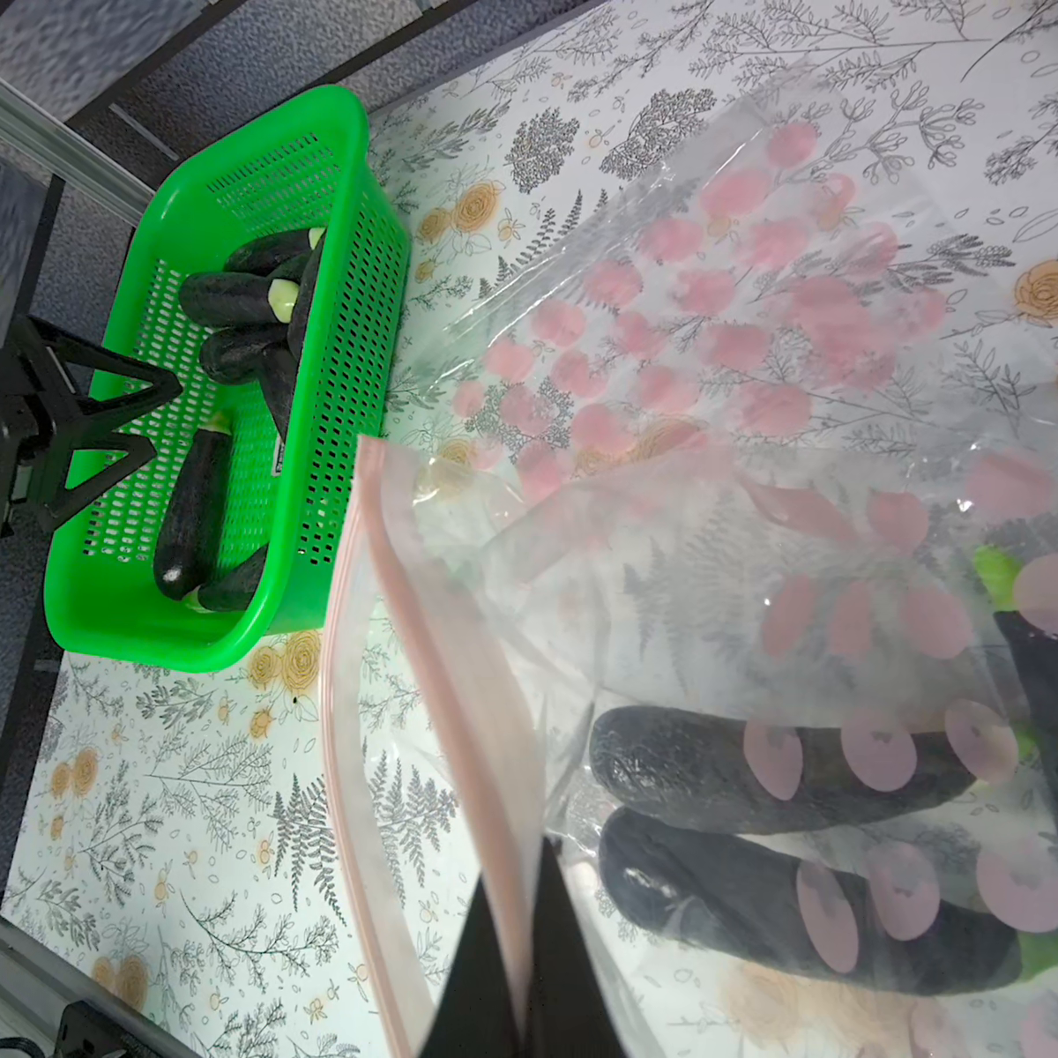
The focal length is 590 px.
Mirror this picture across its vertical midline: is the green basket located at (289, 174) now right or left of centre?
[A] right
[B] left
[A]

With x increasing rightward, is the step dx from the image centre to the green basket located at (289, 174) positive?
[A] no
[B] yes
[A]

